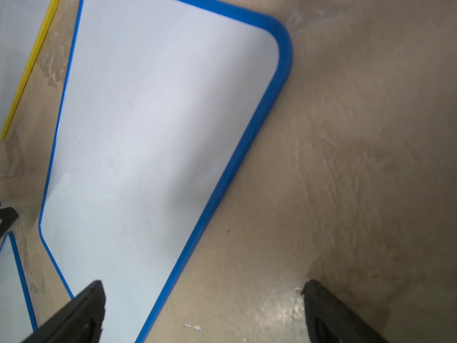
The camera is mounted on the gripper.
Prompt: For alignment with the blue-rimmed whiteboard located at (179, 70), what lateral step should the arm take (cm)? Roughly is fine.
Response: Just about 2 centimetres to the left.

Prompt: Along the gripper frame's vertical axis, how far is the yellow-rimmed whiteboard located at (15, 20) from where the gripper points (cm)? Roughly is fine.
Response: It's 15 centimetres up.

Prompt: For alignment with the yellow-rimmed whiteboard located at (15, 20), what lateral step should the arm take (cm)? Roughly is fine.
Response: Just about 28 centimetres to the left.

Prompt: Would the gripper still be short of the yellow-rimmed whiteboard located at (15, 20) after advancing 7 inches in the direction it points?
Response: yes

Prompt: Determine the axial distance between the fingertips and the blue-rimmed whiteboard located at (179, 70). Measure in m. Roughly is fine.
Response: Roughly 0.09 metres.

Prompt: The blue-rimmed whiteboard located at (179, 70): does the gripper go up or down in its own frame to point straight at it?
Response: Shift up.

